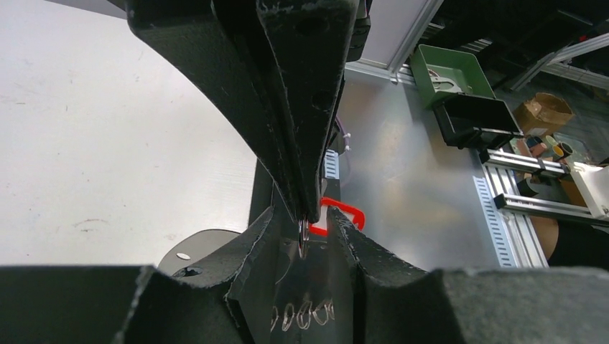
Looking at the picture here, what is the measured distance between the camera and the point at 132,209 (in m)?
0.485

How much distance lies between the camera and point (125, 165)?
519 millimetres

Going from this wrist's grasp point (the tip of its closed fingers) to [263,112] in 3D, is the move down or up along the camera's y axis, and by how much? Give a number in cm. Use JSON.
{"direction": "up", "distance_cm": 4.0}

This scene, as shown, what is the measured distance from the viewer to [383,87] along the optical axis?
809 mm

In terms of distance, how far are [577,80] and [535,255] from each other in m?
2.903

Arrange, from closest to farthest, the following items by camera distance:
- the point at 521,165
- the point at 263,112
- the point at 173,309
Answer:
1. the point at 173,309
2. the point at 263,112
3. the point at 521,165

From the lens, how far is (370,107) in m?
0.756

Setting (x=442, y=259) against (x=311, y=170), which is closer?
(x=311, y=170)

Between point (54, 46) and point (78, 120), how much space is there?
19.9cm

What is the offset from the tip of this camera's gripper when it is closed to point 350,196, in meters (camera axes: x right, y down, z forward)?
(0.083, 0.023, 0.458)

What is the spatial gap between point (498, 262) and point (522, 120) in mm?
1998

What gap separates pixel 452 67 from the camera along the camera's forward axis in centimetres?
92.5

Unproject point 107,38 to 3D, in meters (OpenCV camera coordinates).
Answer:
(-0.427, -0.291, 0.655)

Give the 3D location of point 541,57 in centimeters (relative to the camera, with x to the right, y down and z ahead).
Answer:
(123.8, -62.4, 163.4)

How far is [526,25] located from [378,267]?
1.924 m

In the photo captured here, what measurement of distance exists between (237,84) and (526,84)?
123.50 inches

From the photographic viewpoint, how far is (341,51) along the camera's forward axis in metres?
0.086

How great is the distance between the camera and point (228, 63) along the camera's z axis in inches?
3.47

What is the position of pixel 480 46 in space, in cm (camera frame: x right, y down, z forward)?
(110.4, -82.7, 198.0)

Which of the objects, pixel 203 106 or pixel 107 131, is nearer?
pixel 107 131

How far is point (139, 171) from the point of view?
52.0 centimetres

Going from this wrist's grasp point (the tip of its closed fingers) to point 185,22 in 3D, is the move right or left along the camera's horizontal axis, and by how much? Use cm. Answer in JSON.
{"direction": "left", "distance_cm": 2.7}

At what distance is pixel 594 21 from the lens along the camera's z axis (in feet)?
4.559

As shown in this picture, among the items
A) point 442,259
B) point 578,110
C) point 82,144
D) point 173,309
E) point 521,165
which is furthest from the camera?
point 578,110

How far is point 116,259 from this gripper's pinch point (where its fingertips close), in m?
0.414

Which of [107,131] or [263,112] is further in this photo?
[107,131]

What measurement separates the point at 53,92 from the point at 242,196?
39.2cm
